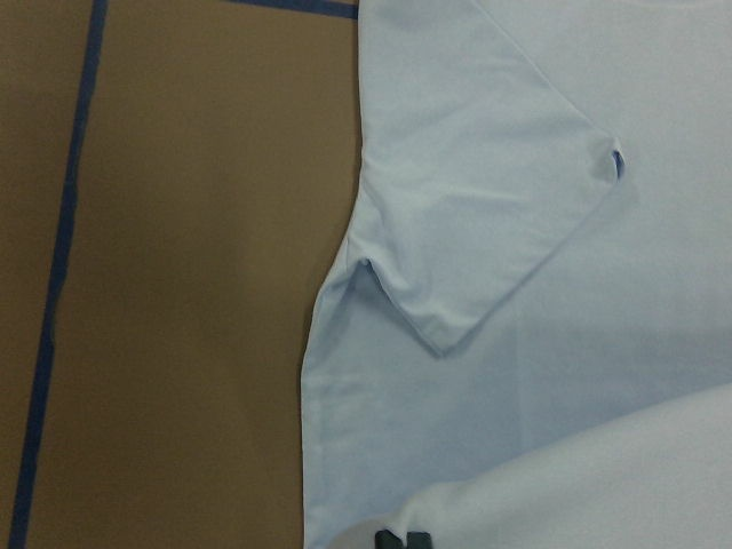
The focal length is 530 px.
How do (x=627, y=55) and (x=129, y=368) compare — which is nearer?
(x=129, y=368)

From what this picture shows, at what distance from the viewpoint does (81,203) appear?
0.33 metres

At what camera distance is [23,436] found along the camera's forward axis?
0.32 metres

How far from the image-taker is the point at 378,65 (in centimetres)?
34.6

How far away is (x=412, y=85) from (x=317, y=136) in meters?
0.07

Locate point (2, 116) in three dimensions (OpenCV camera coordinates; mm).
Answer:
(-230, -102, 334)

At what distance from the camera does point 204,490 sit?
317 mm

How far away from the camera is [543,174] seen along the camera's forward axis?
1.146 ft

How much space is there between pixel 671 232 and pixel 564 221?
74 mm

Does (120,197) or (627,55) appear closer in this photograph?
(120,197)

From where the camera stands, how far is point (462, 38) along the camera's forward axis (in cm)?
35.3

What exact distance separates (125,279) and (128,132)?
9.4 centimetres

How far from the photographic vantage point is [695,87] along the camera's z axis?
36.1 cm

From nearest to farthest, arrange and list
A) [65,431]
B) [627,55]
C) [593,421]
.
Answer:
[65,431], [593,421], [627,55]

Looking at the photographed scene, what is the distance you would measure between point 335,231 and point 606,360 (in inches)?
7.63

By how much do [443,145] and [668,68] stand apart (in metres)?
0.17

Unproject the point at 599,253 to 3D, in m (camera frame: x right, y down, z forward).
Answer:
(0.153, -0.016, 0.348)

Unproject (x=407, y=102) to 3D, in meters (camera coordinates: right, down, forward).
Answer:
(0.027, -0.114, 0.346)

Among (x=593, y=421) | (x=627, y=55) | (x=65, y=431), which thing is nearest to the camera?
(x=65, y=431)

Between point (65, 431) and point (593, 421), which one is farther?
point (593, 421)

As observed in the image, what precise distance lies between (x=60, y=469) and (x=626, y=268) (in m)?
0.37

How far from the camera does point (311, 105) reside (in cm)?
34.6

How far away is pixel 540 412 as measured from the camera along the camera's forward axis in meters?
0.34
